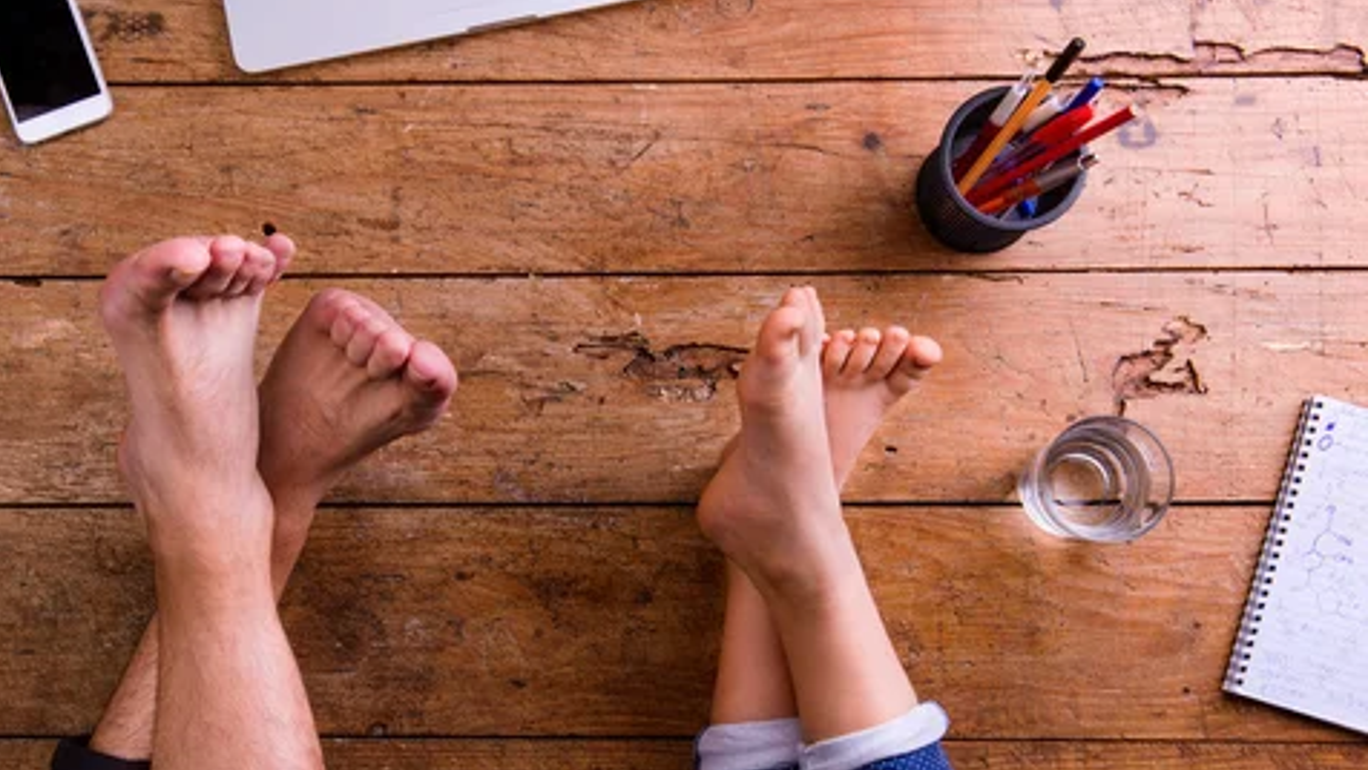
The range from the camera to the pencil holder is 110.8 centimeters.
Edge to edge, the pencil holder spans 8.2 centimeters.
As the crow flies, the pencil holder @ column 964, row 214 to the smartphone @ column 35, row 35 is 63.3 centimeters.
